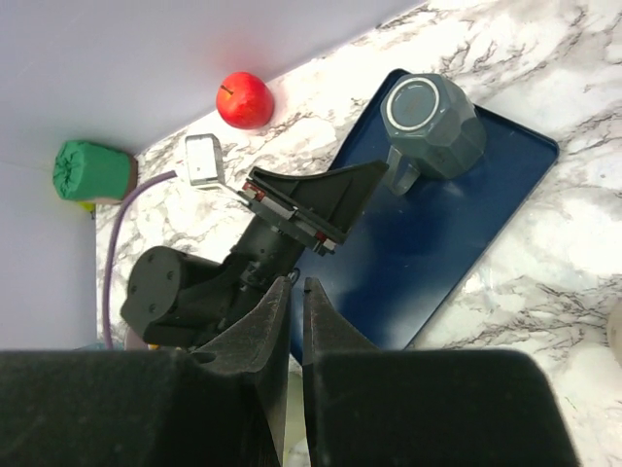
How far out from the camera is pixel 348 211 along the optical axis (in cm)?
34.1

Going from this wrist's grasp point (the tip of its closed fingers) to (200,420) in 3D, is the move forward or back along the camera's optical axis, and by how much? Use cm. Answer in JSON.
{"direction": "back", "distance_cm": 10.1}

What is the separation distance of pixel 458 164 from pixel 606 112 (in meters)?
0.134

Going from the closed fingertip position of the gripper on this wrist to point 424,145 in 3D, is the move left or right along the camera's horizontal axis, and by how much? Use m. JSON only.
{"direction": "right", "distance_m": 0.103}

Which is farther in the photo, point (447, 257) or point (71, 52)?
point (71, 52)

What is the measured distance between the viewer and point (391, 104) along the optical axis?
1.119ft

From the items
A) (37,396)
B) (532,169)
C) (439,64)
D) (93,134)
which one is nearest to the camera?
(37,396)

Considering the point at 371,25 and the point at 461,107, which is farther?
the point at 371,25

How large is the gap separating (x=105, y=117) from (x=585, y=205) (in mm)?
691

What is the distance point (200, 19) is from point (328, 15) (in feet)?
0.512

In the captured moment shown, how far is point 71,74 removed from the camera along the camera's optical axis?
526 millimetres

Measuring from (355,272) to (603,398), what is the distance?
0.863 feet

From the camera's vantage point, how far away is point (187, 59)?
1.716 ft

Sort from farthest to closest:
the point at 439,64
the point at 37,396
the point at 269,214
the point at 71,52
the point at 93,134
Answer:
the point at 93,134 > the point at 71,52 > the point at 439,64 > the point at 269,214 > the point at 37,396

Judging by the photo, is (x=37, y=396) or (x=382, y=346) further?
(x=382, y=346)

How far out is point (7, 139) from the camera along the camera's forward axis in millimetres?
674

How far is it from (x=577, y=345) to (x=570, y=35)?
0.294 meters

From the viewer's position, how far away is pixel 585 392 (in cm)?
33.3

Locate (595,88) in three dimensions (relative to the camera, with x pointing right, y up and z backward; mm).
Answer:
(262, 137, -350)

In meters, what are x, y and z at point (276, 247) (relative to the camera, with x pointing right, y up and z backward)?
(-0.033, -0.011, -0.335)

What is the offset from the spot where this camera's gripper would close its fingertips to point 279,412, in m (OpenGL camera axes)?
(-0.004, -0.031, 0.041)

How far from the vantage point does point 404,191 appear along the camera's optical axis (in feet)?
1.400

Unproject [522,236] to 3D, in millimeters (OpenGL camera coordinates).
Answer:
(205, -1, -372)

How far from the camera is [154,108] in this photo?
63.2 centimetres

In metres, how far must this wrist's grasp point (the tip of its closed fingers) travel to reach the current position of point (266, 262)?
0.190

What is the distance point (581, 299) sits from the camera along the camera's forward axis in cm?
34.1

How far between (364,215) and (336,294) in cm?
10.4
